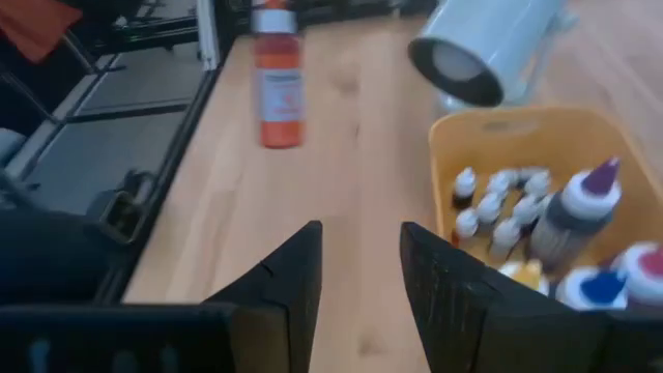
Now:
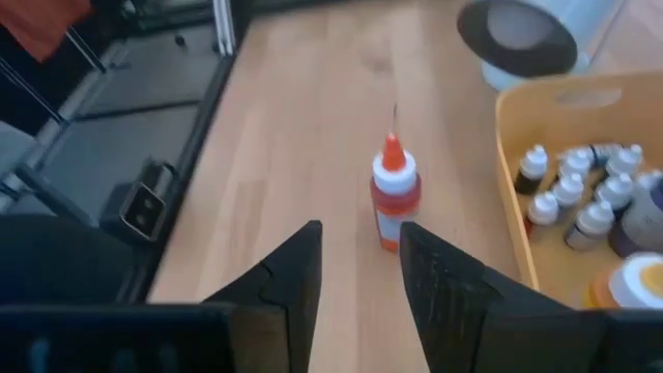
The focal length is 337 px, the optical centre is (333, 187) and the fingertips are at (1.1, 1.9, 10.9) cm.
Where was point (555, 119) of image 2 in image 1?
[484, 145]
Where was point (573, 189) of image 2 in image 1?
[491, 207]
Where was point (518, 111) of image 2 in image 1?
[450, 137]
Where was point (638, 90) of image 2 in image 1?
[550, 123]
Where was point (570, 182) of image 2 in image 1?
[489, 201]
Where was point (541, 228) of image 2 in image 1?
[465, 241]
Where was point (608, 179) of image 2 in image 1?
[522, 198]
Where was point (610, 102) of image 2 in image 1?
[529, 131]
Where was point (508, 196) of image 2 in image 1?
[436, 212]
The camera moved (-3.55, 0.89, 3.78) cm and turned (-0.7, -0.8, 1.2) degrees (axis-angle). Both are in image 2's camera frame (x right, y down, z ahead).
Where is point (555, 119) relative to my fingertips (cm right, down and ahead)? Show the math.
Same point in image 1: (484, 145)
Lens distortion: small
Without the rotation = (484, 145) rotated by (0.7, 0.8, -1.2) degrees = (489, 137)
Shift in x = 489 − 555 = -66 px
Pixels from centre = 489 − 333 = 156 px
Depth = (focal length × move right − pixels from centre × move ahead) / shift = (337 × (-3.55) − 156 × 3.78) / (-66) = (-1196.35 − 589.68) / (-66) = -1786.03 / (-66) = 27.1 cm
Right of the camera ≈ 18.1 cm
Down from the camera ≈ -5.5 cm
From the fingertips = (right, down, depth) − fingertips = (18.1, -5.5, 27.1) − (1.1, 1.9, 10.9) = (17.0, -7.4, 16.2) cm
If I closed now, would that point be between the fingertips? no
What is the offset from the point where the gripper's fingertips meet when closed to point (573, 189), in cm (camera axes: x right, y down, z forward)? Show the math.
Same point in image 1: (491, 207)
Lens distortion: small
Without the rotation = (491, 207) rotated by (0.7, 0.8, -1.2) degrees = (497, 200)
Shift in x = 497 − 573 = -76 px
Pixels from centre = 497 − 333 = 164 px
Depth = (focal length × move right − pixels from centre × move ahead) / shift = (337 × (-3.55) − 164 × 3.78) / (-76) = (-1196.35 − 619.92) / (-76) = -1816.27 / (-76) = 23.9 cm
Right of the camera ≈ 17.2 cm
Down from the camera ≈ 0.1 cm
From the fingertips = (right, down, depth) − fingertips = (17.2, 0.1, 23.9) − (1.1, 1.9, 10.9) = (16.1, -1.8, 13.0) cm
If I closed now, would that point be between the fingertips? no
